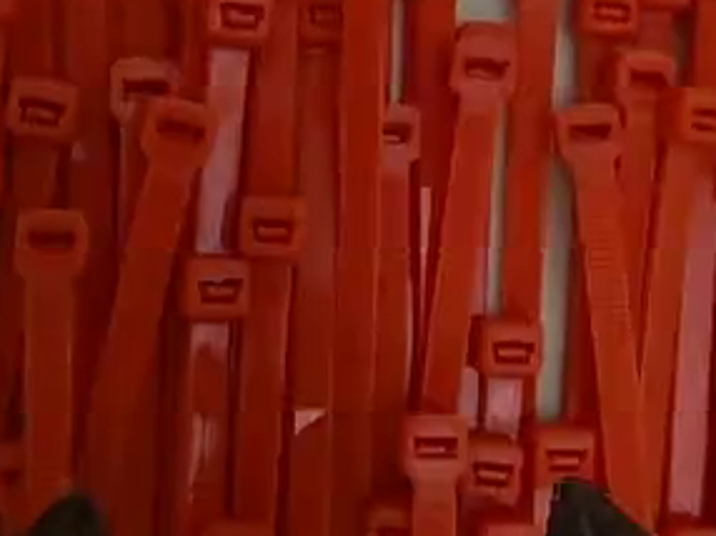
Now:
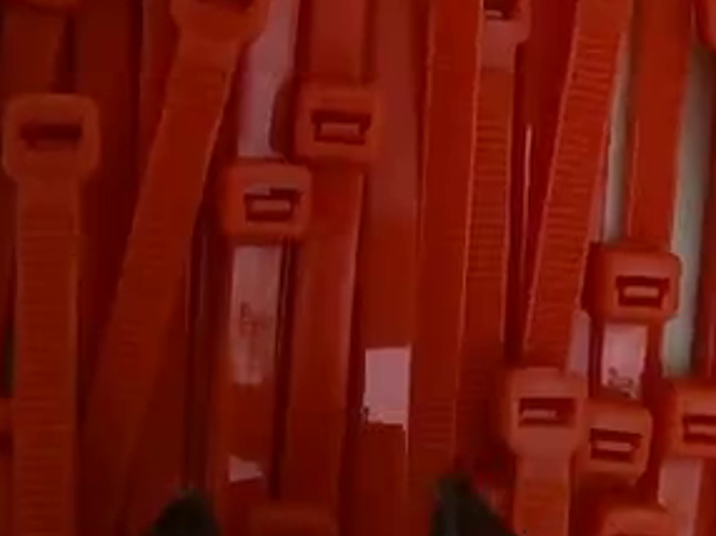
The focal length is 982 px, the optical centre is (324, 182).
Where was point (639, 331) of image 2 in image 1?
[516, 383]
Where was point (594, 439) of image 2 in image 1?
[476, 469]
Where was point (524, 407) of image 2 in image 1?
[419, 444]
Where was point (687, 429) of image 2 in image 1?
[551, 461]
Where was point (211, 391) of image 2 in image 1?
[175, 437]
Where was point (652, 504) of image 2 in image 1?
[527, 521]
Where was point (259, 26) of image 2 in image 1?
[209, 153]
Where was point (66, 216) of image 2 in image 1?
[62, 302]
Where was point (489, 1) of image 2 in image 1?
[388, 129]
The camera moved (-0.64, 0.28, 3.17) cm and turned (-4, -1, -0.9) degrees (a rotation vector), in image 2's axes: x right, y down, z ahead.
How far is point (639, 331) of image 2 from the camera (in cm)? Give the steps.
Same point in image 1: (516, 383)
Lens distortion: small
With the camera's turn undone = (516, 383) rotated by (4, 1, 0.9) degrees = (529, 316)
Disparity in x = 529 - 639 = -110 px
Pixels from centre = 529 - 324 = 205 px
Depth = (focal length * move right - pixels from centre * move ahead) / disparity = (982 * (-0.64) - 205 * 3.17) / (-110) = (-628.48 - 649.85) / (-110) = -1278.33 / (-110) = 11.6 cm
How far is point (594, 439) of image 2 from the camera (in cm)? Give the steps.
Same point in image 1: (476, 469)
Lens distortion: small
With the camera's turn undone = (476, 469) rotated by (4, 1, 0.9) degrees = (487, 399)
Disparity in x = 487 - 594 = -107 px
Pixels from centre = 487 - 324 = 163 px
Depth = (focal length * move right - pixels from centre * move ahead) / disparity = (982 * (-0.64) - 163 * 3.17) / (-107) = (-628.48 - 516.71) / (-107) = -1145.19 / (-107) = 10.7 cm
